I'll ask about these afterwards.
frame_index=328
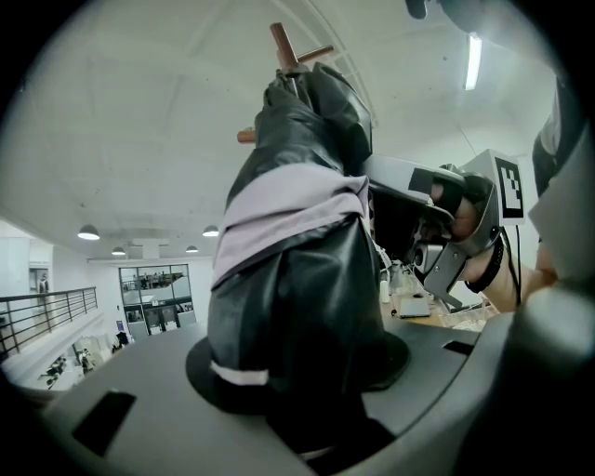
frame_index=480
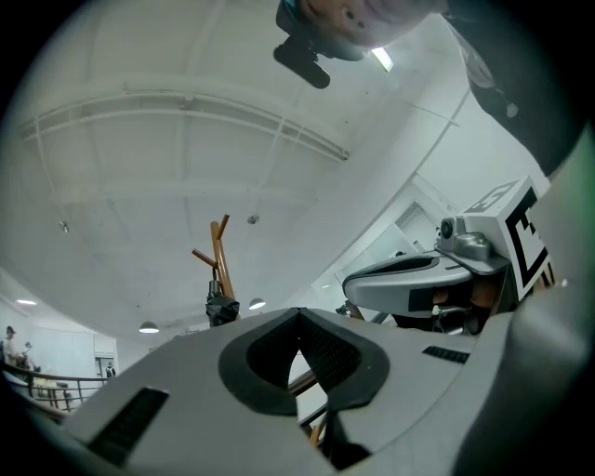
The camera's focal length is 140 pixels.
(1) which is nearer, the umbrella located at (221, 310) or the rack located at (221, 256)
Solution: The umbrella.
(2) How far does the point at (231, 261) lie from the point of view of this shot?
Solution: 3.79 metres.
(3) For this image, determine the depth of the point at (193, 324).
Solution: 4.43 metres.
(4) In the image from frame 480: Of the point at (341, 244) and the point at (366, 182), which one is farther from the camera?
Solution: The point at (341, 244).
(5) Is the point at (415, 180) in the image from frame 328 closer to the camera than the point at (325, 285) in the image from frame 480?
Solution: Yes.
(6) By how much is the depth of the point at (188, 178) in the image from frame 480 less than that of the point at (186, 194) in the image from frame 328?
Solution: 1.31 metres.
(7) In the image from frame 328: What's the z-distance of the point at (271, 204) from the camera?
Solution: 0.10 metres.
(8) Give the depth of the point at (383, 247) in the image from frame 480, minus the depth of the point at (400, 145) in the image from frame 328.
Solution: 2.06 metres.
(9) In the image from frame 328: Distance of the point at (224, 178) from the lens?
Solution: 3.01 metres.
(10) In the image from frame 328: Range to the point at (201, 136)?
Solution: 1.85 metres.
